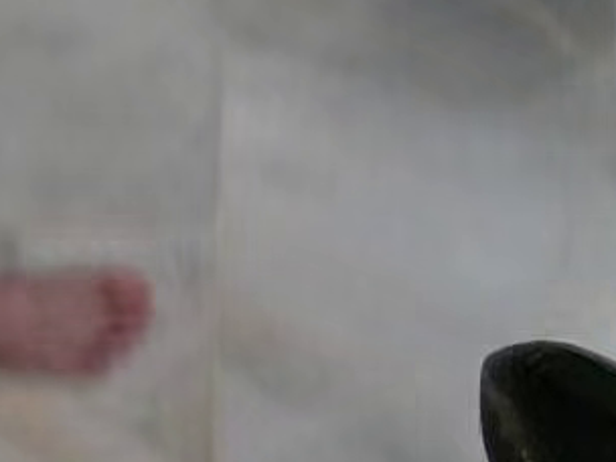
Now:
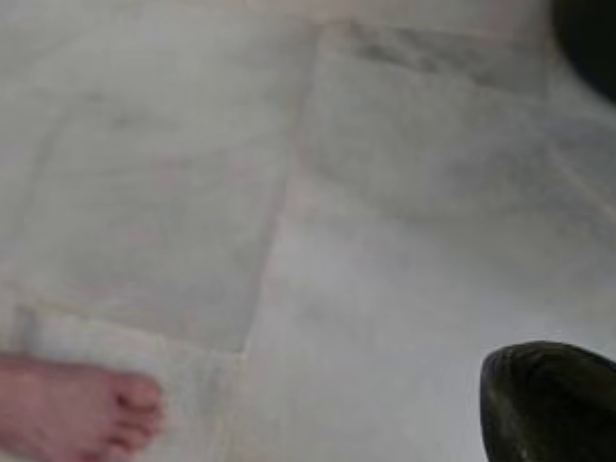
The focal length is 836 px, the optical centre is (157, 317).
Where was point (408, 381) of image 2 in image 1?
[377, 216]
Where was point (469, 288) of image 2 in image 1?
[416, 116]
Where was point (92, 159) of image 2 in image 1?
[33, 81]
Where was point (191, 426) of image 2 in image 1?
[181, 306]
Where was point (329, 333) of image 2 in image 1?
[293, 189]
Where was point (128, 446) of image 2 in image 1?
[125, 338]
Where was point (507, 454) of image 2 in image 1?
on the gripper
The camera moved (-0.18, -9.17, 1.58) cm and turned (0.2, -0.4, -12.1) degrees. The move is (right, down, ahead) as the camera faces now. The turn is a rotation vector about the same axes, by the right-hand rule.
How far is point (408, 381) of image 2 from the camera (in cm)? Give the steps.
Same point in image 1: (377, 216)
Lens distortion: small
Corrected for the turn = (377, 216) rotated by (-0.2, 0.4, 12.1) degrees = (399, 268)
Disparity in y = 268 - 381 = -113 px
Pixels from centre = 268 - 317 = -49 px
Depth = (focal length × move down - pixels from centre × move ahead) / disparity = (836 × (-9.17) - (-49) × 1.58) / (-113) = (-7666.12 - (-77.42)) / (-113) = -7588.7 / (-113) = 67.2 cm
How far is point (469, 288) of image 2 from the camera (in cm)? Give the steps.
Same point in image 1: (416, 116)
Lens distortion: small
Corrected for the turn = (416, 116) rotated by (-0.2, 0.4, 12.1) degrees = (458, 178)
Disparity in y = 178 - 288 = -110 px
Pixels from centre = 178 - 317 = -139 px
Depth = (focal length × move down - pixels from centre × move ahead) / disparity = (836 × (-9.17) - (-139) × 1.58) / (-110) = (-7666.12 - (-219.62)) / (-110) = -7446.5 / (-110) = 67.7 cm
